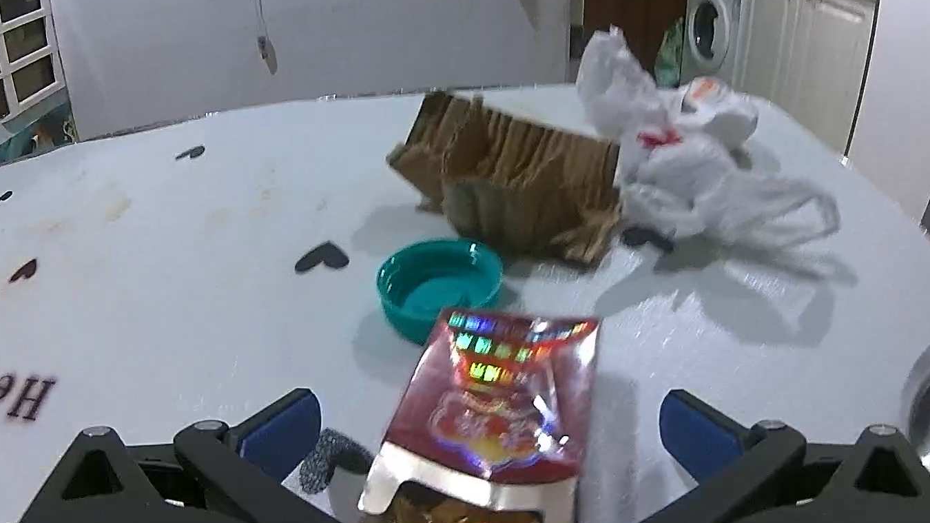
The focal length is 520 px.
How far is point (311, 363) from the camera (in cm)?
19.1
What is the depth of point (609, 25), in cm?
276.9
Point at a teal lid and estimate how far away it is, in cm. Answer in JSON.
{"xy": [437, 285], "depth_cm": 22.1}
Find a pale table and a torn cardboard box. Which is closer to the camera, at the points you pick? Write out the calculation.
Pale table: pixel (146, 253), depth ≈ 25.5 cm
Torn cardboard box: pixel (519, 184), depth ≈ 21.4 cm
Compare the depths: 21.4 < 25.5
Closer: torn cardboard box
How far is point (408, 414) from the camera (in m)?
0.14
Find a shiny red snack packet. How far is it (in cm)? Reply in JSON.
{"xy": [498, 404], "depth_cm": 14.0}
